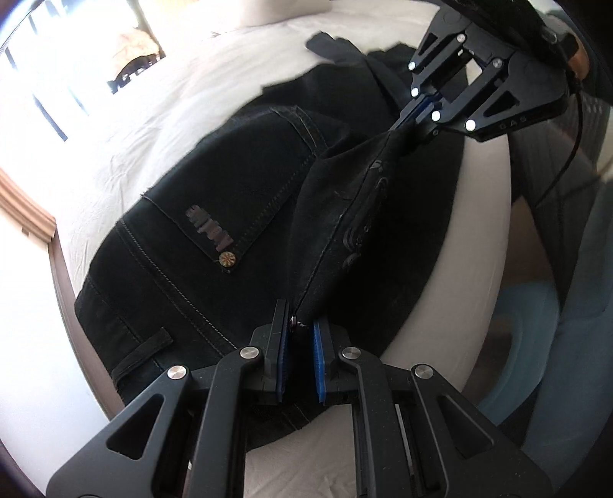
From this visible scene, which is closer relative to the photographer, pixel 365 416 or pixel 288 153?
pixel 365 416

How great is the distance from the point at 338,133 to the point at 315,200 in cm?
8.0

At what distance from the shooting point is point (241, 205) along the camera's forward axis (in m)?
0.15

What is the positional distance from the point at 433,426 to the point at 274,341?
0.07 meters

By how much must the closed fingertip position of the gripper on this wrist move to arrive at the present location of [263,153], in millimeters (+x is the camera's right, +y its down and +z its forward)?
(-27, -105, 37)

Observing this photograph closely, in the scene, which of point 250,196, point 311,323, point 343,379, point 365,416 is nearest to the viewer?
point 365,416

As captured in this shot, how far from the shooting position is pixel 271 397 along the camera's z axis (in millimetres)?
65

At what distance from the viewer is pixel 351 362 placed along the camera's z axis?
0.239 ft

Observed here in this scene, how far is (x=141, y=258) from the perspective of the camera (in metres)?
0.13

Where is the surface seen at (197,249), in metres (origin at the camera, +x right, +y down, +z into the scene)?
(-0.065, 0.001, 0.142)

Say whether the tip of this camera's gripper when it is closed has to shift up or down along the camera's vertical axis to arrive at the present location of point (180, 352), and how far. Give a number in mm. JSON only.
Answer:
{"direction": "down", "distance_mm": 31}

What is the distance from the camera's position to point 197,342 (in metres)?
0.13

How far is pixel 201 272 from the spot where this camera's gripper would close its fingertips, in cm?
6.4

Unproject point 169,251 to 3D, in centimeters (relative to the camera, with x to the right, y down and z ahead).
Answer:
(-8.4, 0.3, 13.7)

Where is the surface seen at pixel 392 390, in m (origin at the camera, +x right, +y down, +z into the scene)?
(0.031, 0.047, 0.063)

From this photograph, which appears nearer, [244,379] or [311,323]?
[244,379]

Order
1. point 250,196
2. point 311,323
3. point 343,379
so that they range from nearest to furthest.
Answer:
point 343,379, point 311,323, point 250,196

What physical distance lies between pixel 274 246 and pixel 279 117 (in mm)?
114

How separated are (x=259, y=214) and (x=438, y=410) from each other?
14.5cm

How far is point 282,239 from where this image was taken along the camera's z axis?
15.3cm

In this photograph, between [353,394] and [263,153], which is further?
[263,153]

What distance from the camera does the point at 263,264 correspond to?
0.15 m

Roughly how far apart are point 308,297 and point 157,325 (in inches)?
3.94

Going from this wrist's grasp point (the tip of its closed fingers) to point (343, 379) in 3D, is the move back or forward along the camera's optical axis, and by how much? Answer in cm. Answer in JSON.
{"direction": "back", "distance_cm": 6.1}

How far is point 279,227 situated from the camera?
0.16 meters

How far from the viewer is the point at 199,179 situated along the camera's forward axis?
0.16 m
